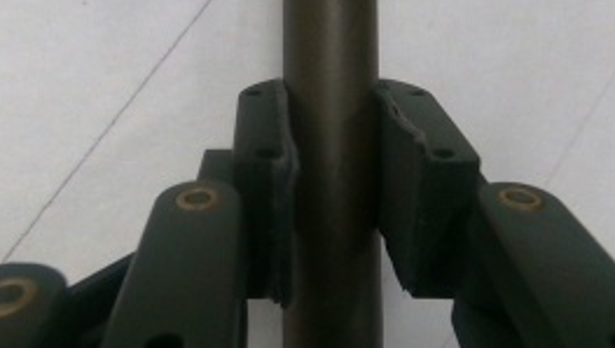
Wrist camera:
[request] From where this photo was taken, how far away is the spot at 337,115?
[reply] 9.6 centimetres
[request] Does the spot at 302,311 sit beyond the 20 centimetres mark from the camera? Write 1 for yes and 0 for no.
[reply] 0
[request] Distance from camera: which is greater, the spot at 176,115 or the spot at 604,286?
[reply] the spot at 176,115
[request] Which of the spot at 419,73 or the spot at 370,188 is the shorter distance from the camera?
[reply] the spot at 370,188
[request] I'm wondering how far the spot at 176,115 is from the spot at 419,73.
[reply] 6.0 centimetres
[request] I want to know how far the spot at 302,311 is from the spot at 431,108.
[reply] 4.6 centimetres
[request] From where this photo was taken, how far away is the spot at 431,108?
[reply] 9.8 centimetres
